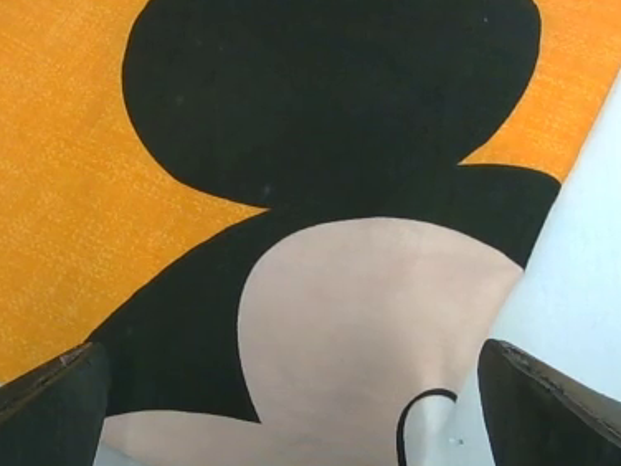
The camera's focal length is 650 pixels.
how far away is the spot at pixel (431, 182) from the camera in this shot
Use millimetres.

About 215 mm from the camera.

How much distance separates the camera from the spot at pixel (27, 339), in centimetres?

It's 18.7 cm away.

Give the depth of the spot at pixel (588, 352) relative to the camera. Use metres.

I'd estimate 0.192 m.

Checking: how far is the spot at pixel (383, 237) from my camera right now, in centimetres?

20.6 cm from the camera.

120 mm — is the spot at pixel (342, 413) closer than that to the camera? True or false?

false

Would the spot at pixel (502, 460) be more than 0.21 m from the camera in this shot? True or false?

false

